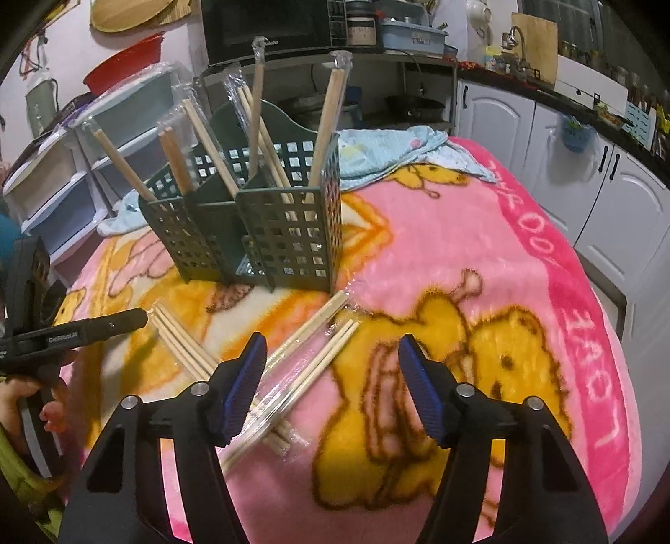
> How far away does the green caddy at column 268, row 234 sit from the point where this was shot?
~187 mm
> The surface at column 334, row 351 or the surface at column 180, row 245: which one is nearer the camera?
the surface at column 334, row 351
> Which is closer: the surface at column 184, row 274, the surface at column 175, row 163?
the surface at column 175, row 163
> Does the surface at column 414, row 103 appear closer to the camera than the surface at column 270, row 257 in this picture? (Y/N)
N
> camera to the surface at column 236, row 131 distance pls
~194 mm
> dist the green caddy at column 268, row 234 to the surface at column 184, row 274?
~132 mm
